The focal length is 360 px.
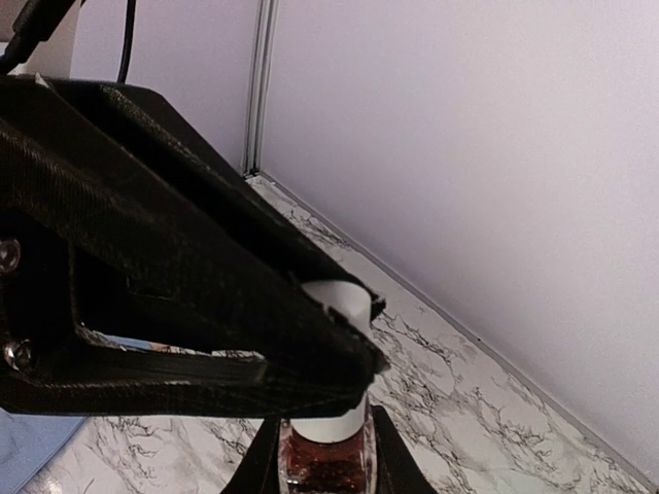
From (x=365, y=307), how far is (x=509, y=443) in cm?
52.7

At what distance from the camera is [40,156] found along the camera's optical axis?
35mm

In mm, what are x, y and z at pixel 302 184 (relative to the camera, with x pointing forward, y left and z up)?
(773, 40, 130)

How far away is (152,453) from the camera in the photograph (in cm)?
34.2

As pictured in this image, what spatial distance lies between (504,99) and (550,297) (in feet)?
0.981

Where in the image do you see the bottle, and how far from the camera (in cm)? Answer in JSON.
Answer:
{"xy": [324, 460], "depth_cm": 6.8}

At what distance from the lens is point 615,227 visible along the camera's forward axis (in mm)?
355

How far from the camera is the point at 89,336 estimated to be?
0.065 metres

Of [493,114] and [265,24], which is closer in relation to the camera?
[493,114]

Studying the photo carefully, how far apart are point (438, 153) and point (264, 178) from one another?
1.444 feet

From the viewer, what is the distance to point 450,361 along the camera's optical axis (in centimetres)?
51.8

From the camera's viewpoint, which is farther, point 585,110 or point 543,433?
point 543,433

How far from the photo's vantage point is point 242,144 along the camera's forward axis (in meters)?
0.820

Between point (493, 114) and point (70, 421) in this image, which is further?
point (493, 114)

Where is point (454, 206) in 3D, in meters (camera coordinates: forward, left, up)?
(0.532, -0.212, 0.060)

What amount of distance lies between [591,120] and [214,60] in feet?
2.184

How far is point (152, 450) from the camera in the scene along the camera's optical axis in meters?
0.345

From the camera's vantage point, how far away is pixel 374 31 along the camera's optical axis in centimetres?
51.0
